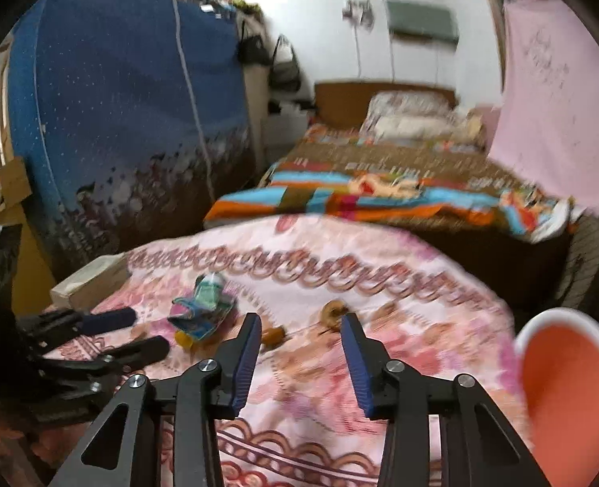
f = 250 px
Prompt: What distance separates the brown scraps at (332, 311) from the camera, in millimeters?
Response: Close to 184 millimeters.

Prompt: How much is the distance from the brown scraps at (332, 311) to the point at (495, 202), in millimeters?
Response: Looks like 755 millimeters.

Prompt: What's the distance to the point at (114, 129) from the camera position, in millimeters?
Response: It's roughly 616 millimeters from the lens.

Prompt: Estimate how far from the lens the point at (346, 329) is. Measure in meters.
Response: 0.109 meters or so.

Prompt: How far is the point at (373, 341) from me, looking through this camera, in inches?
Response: 3.6 inches.

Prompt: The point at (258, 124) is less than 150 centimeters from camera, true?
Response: Nope

